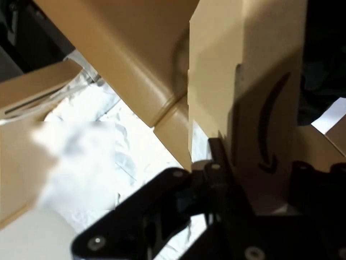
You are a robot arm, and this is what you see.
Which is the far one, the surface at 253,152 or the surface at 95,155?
The surface at 95,155.
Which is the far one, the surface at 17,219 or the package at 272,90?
The surface at 17,219.
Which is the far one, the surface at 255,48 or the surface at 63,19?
The surface at 63,19.
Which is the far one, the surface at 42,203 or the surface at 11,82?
The surface at 42,203.
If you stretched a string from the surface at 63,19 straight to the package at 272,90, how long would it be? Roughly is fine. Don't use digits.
Six hundred twelve millimetres.
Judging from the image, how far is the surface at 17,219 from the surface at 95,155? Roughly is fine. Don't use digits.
One thousand one hundred thirty-seven millimetres.
